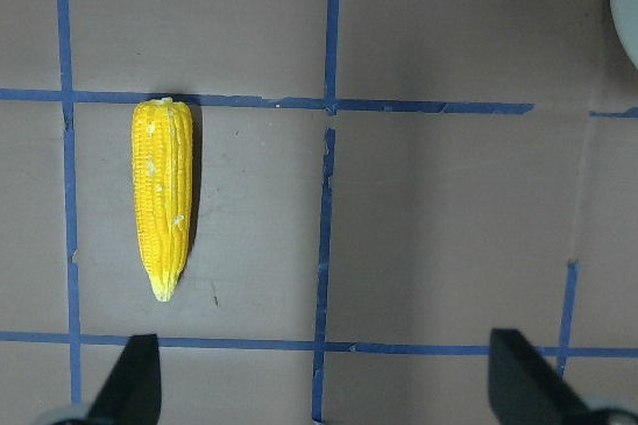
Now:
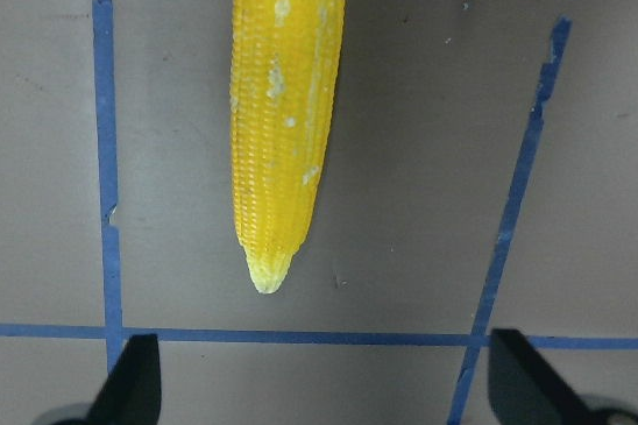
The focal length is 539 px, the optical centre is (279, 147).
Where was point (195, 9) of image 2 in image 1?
[118, 132]
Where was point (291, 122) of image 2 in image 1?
[160, 189]
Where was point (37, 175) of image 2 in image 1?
[30, 230]
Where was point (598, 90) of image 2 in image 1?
[361, 169]
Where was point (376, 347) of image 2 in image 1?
[251, 351]
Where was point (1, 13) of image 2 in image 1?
[15, 138]
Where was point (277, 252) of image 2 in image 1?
[163, 270]
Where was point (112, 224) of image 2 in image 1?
[74, 261]
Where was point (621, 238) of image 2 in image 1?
[403, 266]
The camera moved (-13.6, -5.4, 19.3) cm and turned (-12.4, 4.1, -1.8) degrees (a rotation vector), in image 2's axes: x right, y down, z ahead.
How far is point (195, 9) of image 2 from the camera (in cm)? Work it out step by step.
Same point in image 1: (118, 132)
Lens distortion: small
With the camera's turn undone = (118, 132) rotated by (12.4, -4.1, 1.8) degrees = (71, 5)
Disparity in x = 71 − 195 = -124 px
Pixels from centre = 71 − 279 = -208 px
Depth = (focal length × move right − pixels from centre × move ahead) ÷ disparity = (539 × (-13.6) − (-208) × 19.3) ÷ (-124) = (-7330.4 − (-4014.4)) ÷ (-124) = -3316 ÷ (-124) = 26.7 cm
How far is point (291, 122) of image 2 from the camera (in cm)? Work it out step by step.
Same point in image 1: (160, 189)
Lens distortion: small
With the camera's turn undone = (160, 189) rotated by (12.4, -4.1, 1.8) degrees = (118, 67)
Disparity in x = 118 − 291 = -173 px
Pixels from centre = 118 − 279 = -161 px
Depth = (focal length × move right − pixels from centre × move ahead) ÷ disparity = (539 × (-13.6) − (-161) × 19.3) ÷ (-173) = (-7330.4 − (-3107.3)) ÷ (-173) = -4223.1 ÷ (-173) = 24.4 cm
